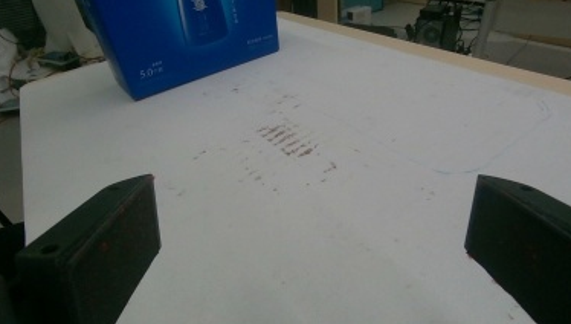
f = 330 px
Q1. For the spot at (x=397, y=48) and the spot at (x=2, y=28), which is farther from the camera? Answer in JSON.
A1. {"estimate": "spot at (x=2, y=28)"}

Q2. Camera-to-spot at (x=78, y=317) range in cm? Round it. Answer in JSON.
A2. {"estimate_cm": 6}

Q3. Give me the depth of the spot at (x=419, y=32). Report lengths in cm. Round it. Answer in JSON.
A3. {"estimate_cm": 165}

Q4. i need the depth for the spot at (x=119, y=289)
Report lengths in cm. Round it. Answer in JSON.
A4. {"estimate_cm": 7}

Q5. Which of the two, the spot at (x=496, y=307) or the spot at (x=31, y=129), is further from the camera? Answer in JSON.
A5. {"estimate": "spot at (x=31, y=129)"}

